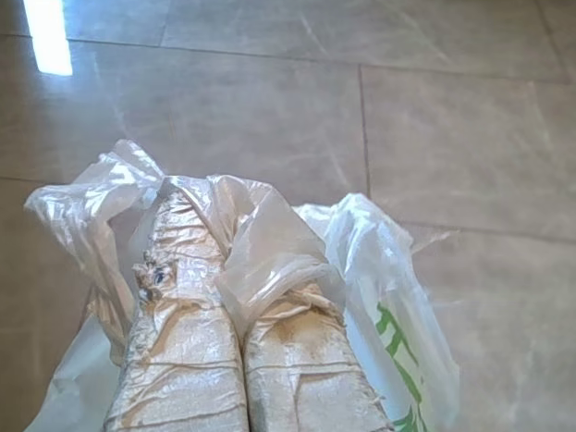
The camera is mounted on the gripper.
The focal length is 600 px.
[request] How far away does pixel x=474, y=0 sit from the point where this was shot?
[reply] 151.6 centimetres.
[request] For this image, determine the depth of pixel x=30, y=287.
[reply] Pixel x=30, y=287 sits about 83.0 centimetres away.
[request] So how far away from us is pixel x=495, y=331 in this picture?
[reply] The camera is 91.4 centimetres from pixel x=495, y=331.
[request] Is it more than 60 centimetres from the camera to pixel x=150, y=17? True or false?
[reply] True.
[request] How much is the distance from pixel x=150, y=17 to pixel x=444, y=247?
[reply] It's about 80.4 centimetres.
[request] What is the distance between pixel x=474, y=0 and pixel x=495, y=331, measured point to point?
[reply] About 90.7 centimetres apart.
